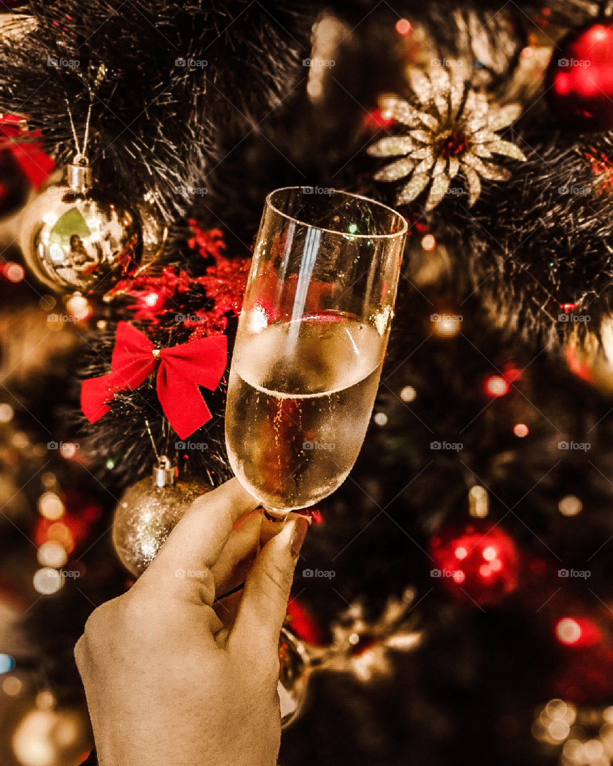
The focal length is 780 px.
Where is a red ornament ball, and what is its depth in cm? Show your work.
Location: (476, 563)
Opposite edges: (430, 542), (516, 581)
Apparent size = √((516 − 430)² + (581 − 542)²) = 94 px
Physical size ≈ 5.2 cm
Distance = focal length × physical size ÷ apparent size = 780 × 5.2 ÷ 94 = 43.1 cm
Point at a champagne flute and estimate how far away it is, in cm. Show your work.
Location: (310, 343)
Opposite edges: (276, 518), (340, 191)
Apparent size = √((340 − 276)² + (518 − 191)²) = 333 px
Physical size ≈ 12.8 cm
Distance = focal length × physical size ÷ apparent size = 780 × 12.8 ÷ 333 = 30.0 cm
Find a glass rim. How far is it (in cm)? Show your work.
Location: (333, 230)
Opposite edges: (265, 202), (407, 226)
Apparent size = √((407 − 265)² + (226 − 202)²) = 144 px
Physical size ≈ 5.6 cm
Distance = focal length × physical size ÷ apparent size = 780 × 5.6 ÷ 144 = 30.3 cm
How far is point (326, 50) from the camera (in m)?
0.329
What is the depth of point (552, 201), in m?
0.338
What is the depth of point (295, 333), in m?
0.292
